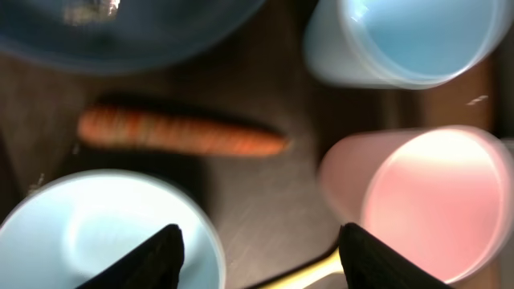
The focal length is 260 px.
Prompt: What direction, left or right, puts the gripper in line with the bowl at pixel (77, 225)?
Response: Left.

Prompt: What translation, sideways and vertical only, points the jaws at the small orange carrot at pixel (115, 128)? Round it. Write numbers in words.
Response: Eight centimetres to the left, one centimetre up.

